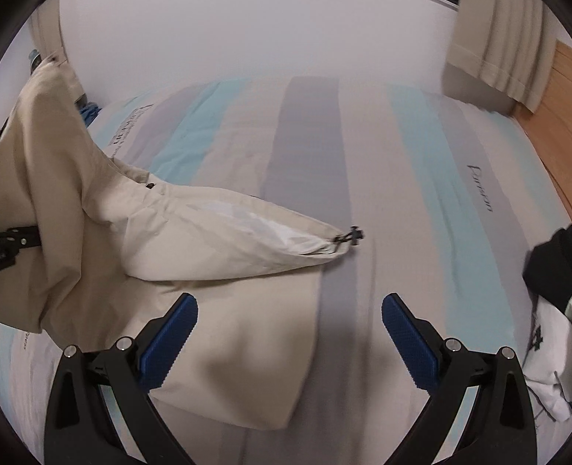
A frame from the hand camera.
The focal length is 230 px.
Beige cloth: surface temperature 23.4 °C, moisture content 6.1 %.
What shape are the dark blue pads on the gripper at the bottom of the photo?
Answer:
They are flat and roughly rectangular, tilted at an angle.
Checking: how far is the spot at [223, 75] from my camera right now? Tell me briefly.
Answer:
Somewhere near 66.6 cm.
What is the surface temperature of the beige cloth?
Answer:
23.4 °C
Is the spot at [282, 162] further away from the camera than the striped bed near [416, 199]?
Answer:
yes
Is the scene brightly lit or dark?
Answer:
Brightly lit
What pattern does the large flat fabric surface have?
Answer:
It has wide stripes in muted grey and pale blue tones.
